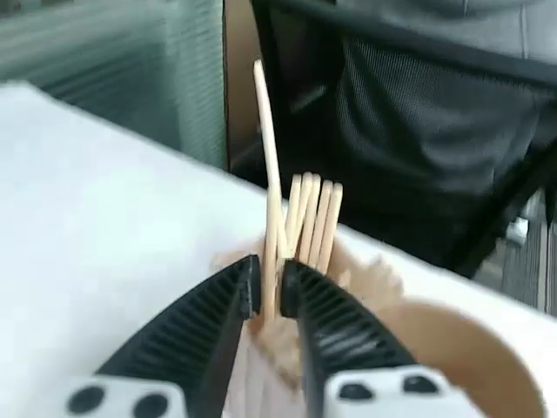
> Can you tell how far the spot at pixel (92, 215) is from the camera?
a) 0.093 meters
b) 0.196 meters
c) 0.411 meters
c) 0.411 meters
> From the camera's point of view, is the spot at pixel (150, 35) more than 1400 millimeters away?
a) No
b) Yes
a) No
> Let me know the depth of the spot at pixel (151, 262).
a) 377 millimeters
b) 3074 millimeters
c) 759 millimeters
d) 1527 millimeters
a) 377 millimeters
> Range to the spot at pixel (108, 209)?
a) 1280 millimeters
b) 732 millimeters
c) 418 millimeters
c) 418 millimeters
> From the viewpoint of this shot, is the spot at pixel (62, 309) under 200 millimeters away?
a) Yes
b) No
b) No
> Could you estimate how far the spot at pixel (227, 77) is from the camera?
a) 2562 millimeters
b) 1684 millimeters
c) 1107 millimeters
c) 1107 millimeters
